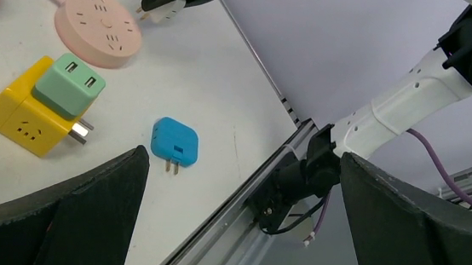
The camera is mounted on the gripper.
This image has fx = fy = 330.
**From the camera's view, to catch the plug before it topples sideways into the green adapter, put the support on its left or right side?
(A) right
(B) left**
B

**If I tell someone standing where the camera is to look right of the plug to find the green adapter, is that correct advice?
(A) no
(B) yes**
A

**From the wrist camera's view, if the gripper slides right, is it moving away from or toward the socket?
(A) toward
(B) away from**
B

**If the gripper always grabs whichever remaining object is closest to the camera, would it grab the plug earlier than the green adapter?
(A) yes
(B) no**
B

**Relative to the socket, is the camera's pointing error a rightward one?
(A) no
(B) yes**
B

